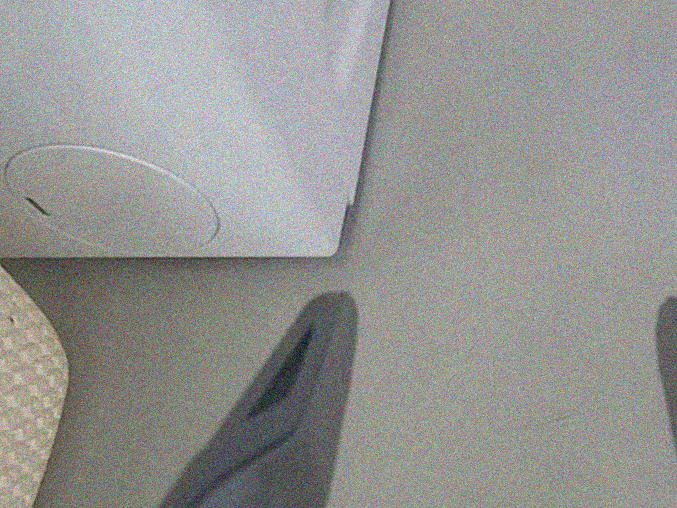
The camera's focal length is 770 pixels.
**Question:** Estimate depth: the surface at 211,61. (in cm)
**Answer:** 30.2cm.

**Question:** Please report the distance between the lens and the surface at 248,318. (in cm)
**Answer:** 44.0cm.

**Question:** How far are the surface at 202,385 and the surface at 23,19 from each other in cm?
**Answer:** 20.8cm.

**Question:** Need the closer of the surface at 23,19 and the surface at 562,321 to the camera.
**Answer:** The surface at 23,19.

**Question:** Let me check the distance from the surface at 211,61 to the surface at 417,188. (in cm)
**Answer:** 17.9cm.

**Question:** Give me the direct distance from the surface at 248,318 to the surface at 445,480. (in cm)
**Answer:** 14.4cm.

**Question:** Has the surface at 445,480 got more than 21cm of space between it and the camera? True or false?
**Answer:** True.

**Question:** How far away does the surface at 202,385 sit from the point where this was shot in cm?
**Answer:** 42.9cm.

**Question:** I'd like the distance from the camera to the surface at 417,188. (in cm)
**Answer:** 44.9cm.

